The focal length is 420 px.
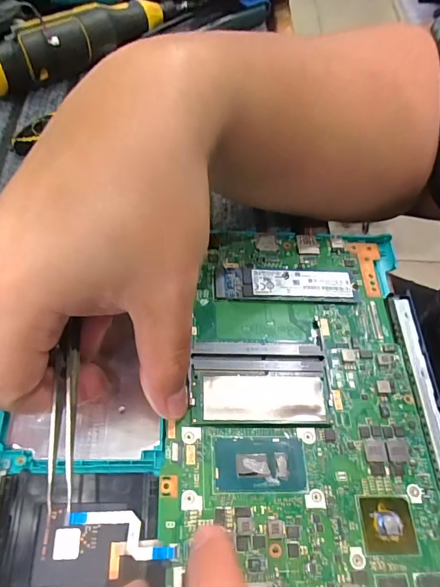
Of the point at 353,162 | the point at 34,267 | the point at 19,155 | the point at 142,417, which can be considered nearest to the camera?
the point at 34,267

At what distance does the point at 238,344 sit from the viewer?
8.67 inches

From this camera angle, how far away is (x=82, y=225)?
14.2cm

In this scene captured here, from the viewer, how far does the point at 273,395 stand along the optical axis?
0.204 meters

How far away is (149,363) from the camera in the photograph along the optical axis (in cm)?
17.2

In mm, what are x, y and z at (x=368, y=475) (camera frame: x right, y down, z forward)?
(70, 86, 188)

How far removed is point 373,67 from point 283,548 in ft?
0.802

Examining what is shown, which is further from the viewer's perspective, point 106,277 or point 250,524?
point 250,524

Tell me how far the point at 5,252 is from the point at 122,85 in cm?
7.0

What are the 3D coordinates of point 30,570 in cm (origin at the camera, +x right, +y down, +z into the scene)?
(-7.8, 11.4, 15.6)

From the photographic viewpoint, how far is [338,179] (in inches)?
9.43

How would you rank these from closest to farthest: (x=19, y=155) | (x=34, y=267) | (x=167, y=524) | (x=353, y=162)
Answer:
(x=34, y=267) → (x=167, y=524) → (x=353, y=162) → (x=19, y=155)

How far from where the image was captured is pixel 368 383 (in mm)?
216

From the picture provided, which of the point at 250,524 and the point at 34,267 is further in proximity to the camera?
the point at 250,524

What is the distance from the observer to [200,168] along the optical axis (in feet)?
0.540

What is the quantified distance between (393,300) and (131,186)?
170 mm

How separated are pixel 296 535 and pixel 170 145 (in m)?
0.165

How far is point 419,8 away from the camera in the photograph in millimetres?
1944

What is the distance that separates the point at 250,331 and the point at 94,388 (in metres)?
0.088

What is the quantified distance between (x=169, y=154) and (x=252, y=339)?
0.108 meters

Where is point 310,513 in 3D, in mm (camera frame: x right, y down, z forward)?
(40, 98, 175)

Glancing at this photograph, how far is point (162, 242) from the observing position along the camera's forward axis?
0.154 m

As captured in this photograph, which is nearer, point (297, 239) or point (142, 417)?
point (142, 417)
